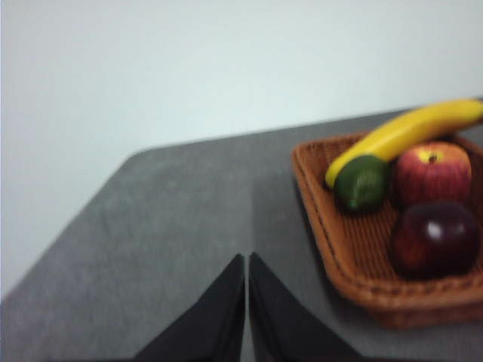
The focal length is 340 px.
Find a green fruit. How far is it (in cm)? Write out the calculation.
Position in the image: (361, 185)
Opposite edges: (338, 175), (386, 191)
Span in pixels = sqrt((386 - 338)^2 + (191 - 175)^2) = 51 px
Physical span: about 5.1 cm
Depth = focal length * physical span / span in pixels = 340 * 5.1 / 51 = 34.0 cm
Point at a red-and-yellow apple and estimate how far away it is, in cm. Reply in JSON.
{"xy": [433, 171], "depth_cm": 31.7}
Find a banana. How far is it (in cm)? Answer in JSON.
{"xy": [416, 126], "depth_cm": 40.1}
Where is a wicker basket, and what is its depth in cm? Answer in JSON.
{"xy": [352, 243], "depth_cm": 33.9}
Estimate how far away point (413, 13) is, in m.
0.657
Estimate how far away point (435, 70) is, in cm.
70.6
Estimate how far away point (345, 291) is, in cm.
22.0
